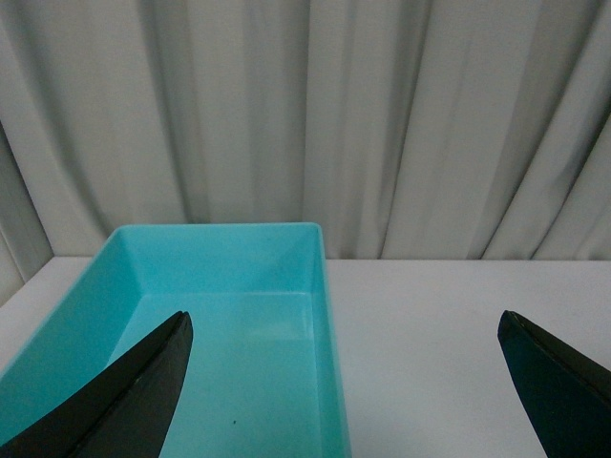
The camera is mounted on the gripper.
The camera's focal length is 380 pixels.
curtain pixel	(305, 114)
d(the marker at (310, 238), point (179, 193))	Can't see any marker
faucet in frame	False
